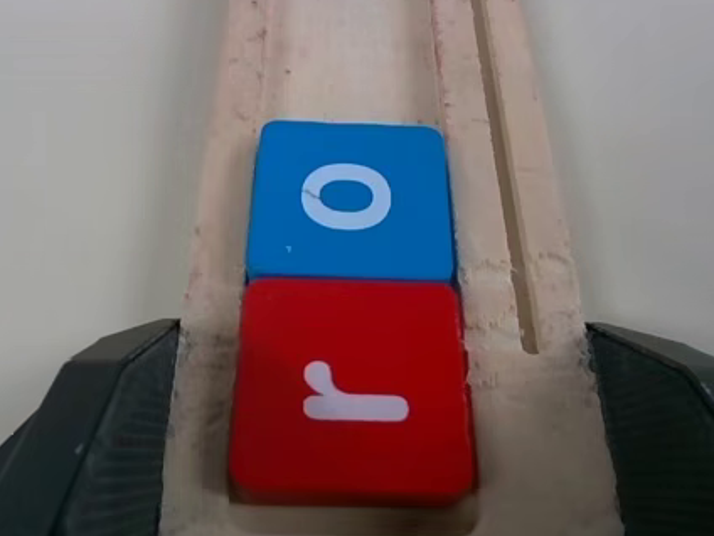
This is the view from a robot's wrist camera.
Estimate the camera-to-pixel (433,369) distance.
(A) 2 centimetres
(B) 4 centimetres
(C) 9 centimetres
(C) 9 centimetres

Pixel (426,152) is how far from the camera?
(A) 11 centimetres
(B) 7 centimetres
(A) 11 centimetres

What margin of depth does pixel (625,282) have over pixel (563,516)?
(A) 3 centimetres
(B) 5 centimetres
(A) 3 centimetres

